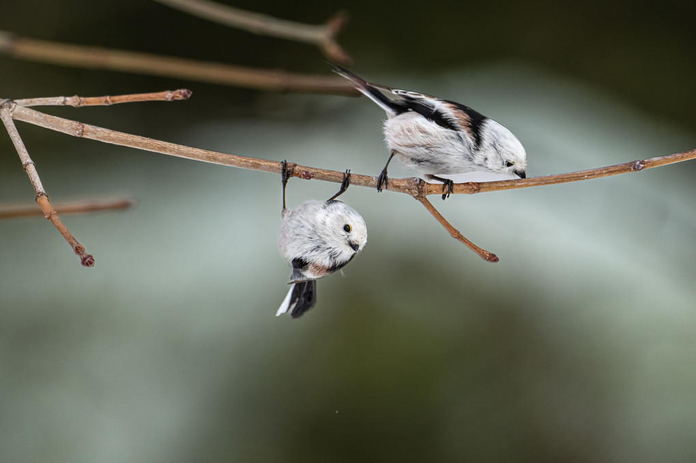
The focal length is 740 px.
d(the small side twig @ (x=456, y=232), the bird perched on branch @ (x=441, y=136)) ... 5 centimeters
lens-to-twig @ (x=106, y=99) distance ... 31 centimeters
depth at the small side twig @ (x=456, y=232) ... 34 centimeters
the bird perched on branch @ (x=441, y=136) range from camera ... 35 centimeters
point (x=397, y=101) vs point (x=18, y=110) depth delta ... 6 centimeters
